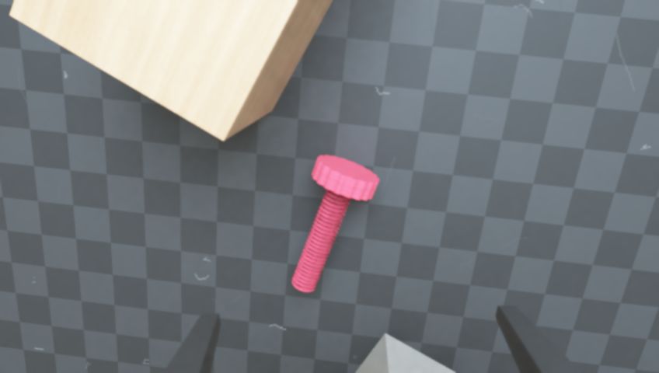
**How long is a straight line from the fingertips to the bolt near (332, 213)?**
Approximately 0.057 m.

